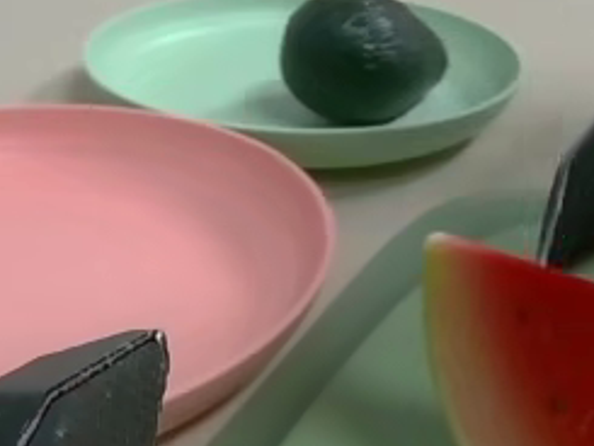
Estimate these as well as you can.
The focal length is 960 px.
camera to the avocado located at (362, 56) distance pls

Around 379 millimetres.

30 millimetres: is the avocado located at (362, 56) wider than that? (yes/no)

Yes.

